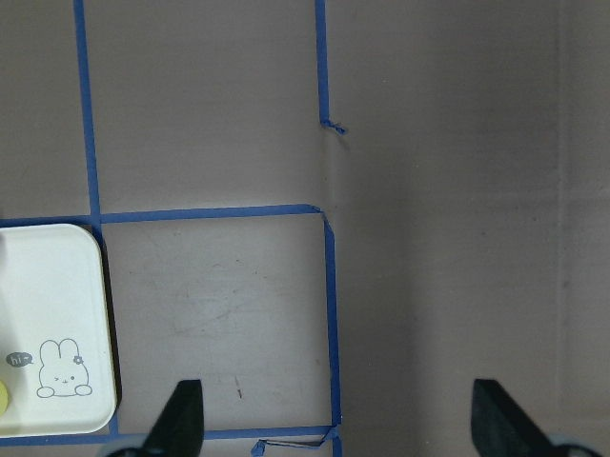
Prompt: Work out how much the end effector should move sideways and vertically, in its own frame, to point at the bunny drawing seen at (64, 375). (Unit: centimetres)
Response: The gripper should go 27.3 centimetres left and 13.1 centimetres down.

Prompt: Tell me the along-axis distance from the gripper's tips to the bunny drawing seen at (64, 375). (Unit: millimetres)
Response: Roughly 293 millimetres ahead of the tips.

